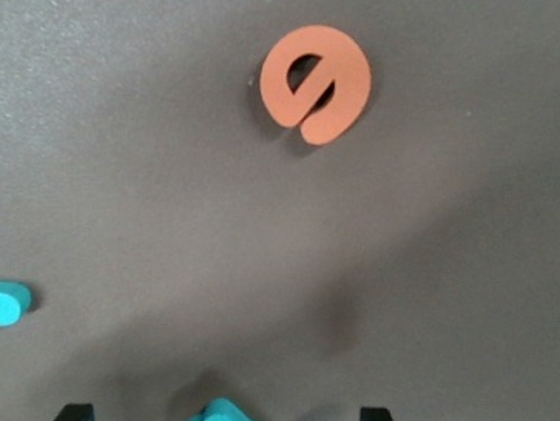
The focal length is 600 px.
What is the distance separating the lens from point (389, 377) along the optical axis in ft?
0.549

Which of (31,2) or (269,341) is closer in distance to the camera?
(31,2)

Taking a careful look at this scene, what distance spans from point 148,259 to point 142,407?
4.4cm

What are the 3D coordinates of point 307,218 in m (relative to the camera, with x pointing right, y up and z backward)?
(0.007, -0.002, -0.155)

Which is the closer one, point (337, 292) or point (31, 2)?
point (31, 2)

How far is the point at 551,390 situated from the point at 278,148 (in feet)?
0.346

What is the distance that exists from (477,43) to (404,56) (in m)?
0.018

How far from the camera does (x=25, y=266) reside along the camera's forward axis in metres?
0.154

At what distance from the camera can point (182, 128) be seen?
0.148 m

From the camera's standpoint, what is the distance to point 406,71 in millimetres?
147

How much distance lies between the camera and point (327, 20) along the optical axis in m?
0.143

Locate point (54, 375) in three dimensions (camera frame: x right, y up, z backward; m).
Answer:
(-0.062, -0.045, -0.162)

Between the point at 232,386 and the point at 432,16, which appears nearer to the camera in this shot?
the point at 432,16

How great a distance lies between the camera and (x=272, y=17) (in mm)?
142

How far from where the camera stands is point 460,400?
17.0 centimetres

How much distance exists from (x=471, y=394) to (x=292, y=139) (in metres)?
0.089

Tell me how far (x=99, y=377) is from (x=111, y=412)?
0.038ft

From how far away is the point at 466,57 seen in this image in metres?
0.147

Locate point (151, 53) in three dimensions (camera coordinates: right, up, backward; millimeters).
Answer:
(-31, 38, -143)

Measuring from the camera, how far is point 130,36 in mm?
142
